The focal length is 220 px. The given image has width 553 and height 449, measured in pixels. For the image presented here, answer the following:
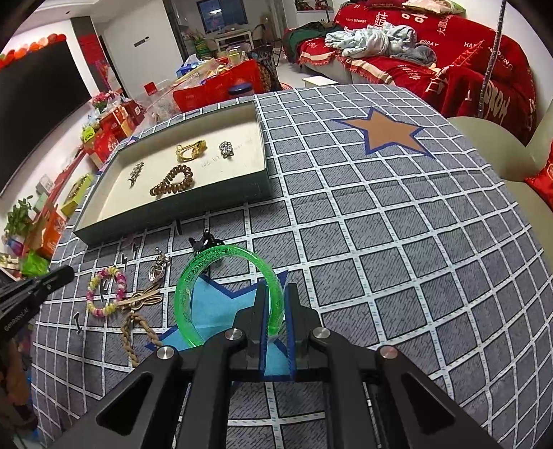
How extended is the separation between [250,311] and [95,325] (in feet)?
0.704

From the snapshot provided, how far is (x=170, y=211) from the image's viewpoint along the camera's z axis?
224 millimetres

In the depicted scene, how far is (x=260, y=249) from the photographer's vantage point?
0.194m

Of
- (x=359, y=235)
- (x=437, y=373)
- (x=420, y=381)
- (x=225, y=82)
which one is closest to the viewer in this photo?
(x=420, y=381)

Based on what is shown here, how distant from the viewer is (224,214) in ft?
0.745

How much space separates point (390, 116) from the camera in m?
0.315

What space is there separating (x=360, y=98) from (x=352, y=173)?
0.254m

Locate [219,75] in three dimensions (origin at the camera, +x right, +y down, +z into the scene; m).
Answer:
(-0.203, -0.544, 0.651)

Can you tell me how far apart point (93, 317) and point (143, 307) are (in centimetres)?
8.6

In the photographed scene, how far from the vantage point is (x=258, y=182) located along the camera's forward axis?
213 millimetres

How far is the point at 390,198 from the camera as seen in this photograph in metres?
0.205

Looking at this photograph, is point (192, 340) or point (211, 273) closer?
point (192, 340)

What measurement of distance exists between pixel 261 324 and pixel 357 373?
0.144 ft

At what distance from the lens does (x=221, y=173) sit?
0.267 m

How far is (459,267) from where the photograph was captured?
14.7 centimetres

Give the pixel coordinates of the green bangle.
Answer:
[185,281]

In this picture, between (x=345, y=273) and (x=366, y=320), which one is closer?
(x=366, y=320)

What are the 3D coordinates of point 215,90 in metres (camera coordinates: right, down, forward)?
(-0.214, -0.482, 0.665)
